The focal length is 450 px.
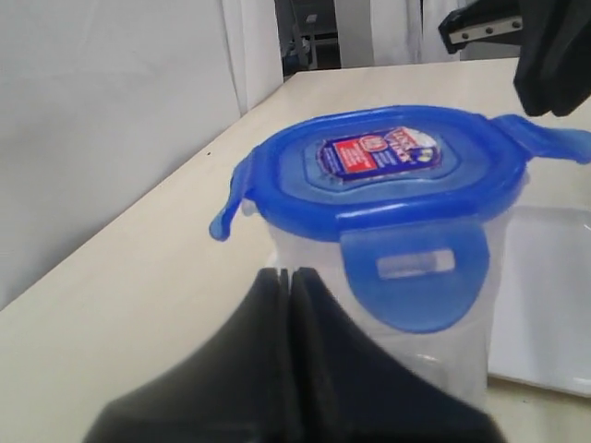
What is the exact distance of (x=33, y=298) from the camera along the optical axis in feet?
1.317

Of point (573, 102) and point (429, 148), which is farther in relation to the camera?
point (573, 102)

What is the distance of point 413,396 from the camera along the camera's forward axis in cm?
6.2

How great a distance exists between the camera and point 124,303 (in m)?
0.376

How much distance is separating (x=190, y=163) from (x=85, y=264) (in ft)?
0.723

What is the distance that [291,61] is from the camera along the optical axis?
2.468 meters

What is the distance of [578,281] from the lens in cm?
31.5

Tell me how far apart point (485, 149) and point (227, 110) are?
64.0cm

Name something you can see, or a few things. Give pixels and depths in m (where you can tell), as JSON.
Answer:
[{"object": "lid", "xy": [397, 171], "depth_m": 0.131}, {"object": "container", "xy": [434, 360]}, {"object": "tray", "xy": [545, 305], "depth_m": 0.302}]

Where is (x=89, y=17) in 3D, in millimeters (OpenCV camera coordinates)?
(-217, -196, 488)

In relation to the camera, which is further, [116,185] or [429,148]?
[116,185]

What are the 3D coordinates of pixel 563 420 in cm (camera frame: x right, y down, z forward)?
(13.9, 11.3, 23.5)

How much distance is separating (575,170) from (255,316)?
451 millimetres

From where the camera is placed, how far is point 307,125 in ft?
0.574

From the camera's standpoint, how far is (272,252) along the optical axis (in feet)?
1.327

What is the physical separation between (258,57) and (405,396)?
0.810 m

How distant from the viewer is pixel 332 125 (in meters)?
0.172
